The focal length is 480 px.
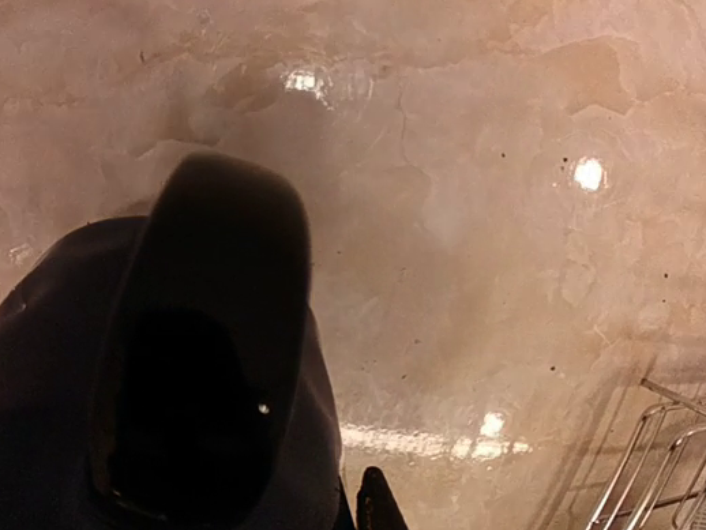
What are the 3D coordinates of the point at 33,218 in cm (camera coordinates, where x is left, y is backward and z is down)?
(11.0, -14.1, -1.5)

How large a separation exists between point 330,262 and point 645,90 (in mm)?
139

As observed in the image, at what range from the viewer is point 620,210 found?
16.9 centimetres

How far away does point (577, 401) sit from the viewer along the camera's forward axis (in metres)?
0.19

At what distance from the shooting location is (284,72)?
13.9 cm

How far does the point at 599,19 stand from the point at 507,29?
40 millimetres

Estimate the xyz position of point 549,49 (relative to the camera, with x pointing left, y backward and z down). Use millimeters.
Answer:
(-70, -147, -74)

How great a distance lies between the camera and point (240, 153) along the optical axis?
145 mm

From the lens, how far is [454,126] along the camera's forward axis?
151 mm

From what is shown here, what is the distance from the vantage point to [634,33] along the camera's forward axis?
0.486 feet

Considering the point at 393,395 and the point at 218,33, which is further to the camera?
the point at 393,395

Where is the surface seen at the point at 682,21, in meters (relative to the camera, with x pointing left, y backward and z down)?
(-0.138, -0.149, -0.098)

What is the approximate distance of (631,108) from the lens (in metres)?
0.16

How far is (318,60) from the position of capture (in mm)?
139

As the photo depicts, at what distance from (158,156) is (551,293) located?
0.15 m

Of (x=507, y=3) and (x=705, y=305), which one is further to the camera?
(x=705, y=305)

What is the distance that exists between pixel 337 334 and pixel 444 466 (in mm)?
82

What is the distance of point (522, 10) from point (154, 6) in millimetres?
121

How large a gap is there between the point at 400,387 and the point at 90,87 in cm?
15.2

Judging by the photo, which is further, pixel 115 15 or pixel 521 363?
pixel 521 363

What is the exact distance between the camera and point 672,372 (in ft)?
0.66
